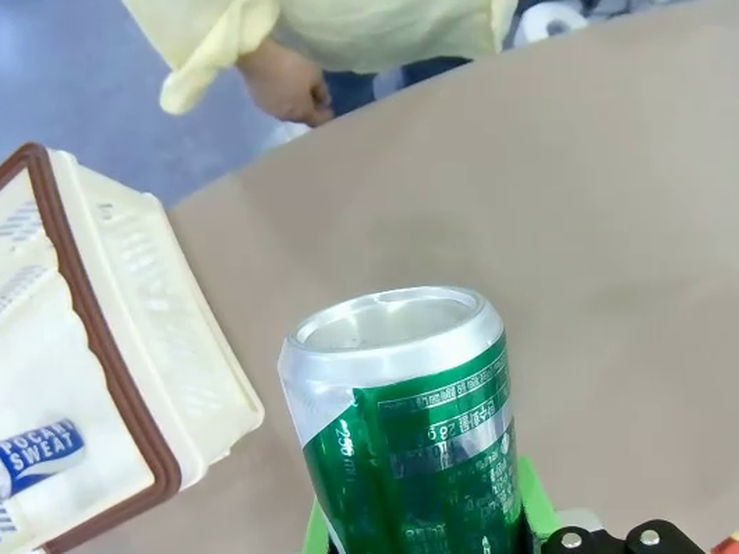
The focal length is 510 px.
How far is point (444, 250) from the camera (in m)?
0.463
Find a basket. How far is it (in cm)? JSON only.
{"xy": [89, 327], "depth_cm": 25.6}
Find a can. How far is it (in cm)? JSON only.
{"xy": [396, 376], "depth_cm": 8.9}
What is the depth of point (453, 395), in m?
0.092
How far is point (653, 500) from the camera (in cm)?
47.3
